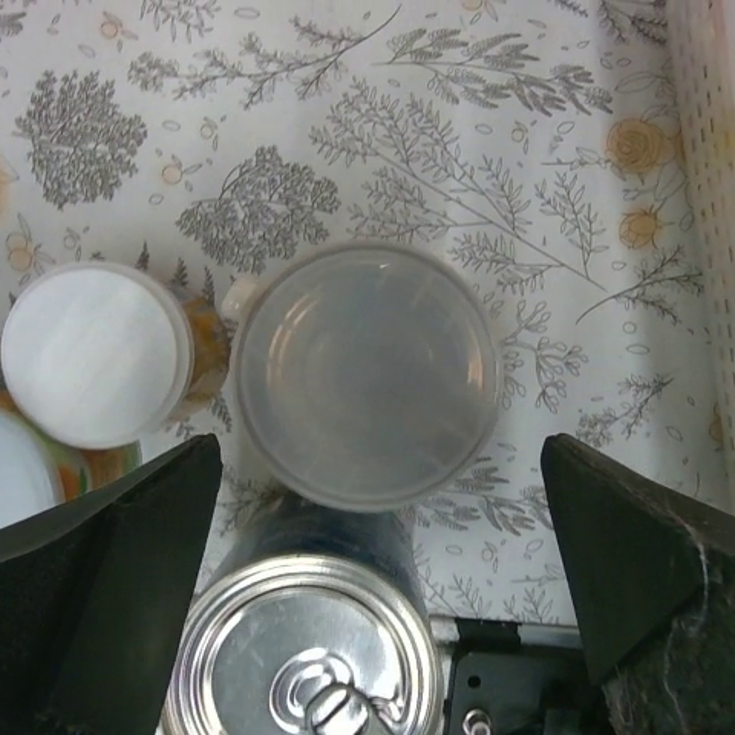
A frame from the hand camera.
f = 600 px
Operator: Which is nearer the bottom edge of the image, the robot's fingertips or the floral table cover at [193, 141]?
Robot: The robot's fingertips.
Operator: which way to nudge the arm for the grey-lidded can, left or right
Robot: Left.
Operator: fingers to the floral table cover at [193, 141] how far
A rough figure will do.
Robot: 0.20 m.
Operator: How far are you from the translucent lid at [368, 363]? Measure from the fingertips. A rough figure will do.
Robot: 0.02 m.
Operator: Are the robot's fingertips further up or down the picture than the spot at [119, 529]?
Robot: Up.
